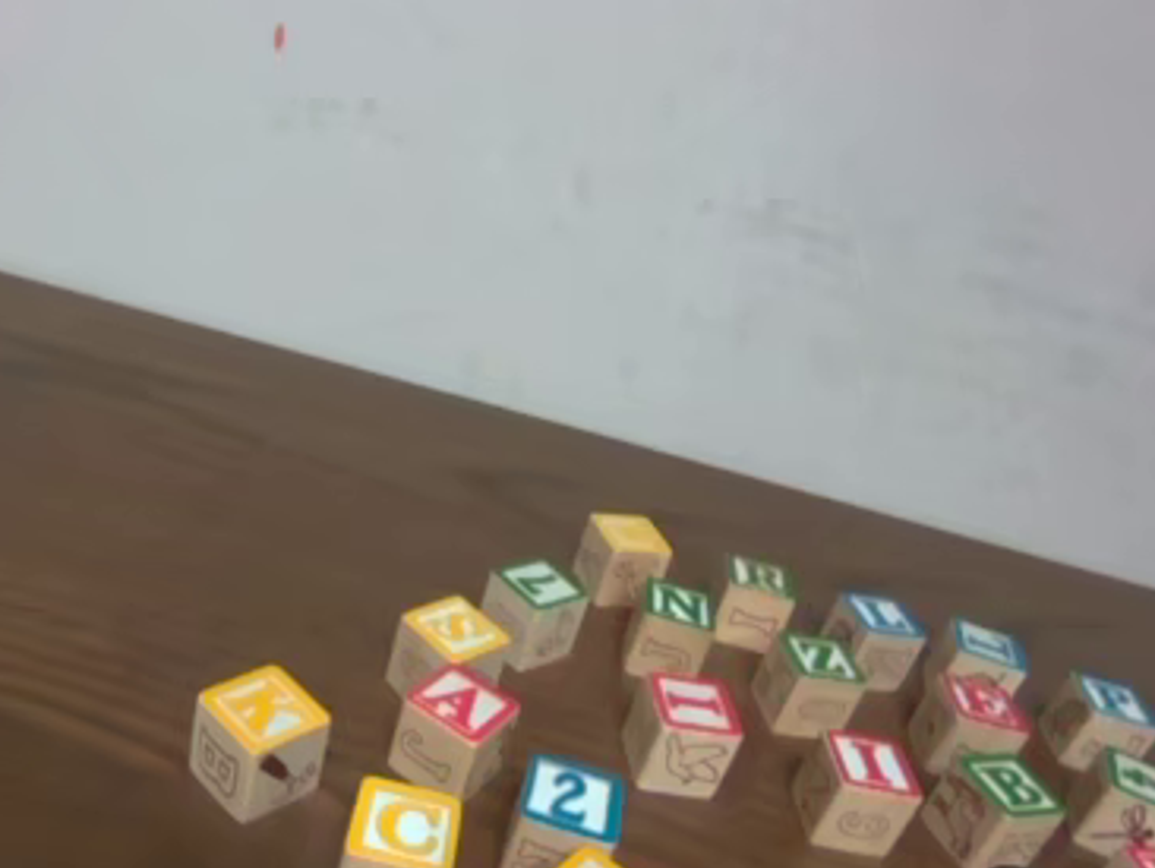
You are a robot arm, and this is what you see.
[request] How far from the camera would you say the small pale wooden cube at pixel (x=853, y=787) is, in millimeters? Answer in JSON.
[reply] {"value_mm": 344}
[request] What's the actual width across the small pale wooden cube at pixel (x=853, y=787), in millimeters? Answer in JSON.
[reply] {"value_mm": 43}
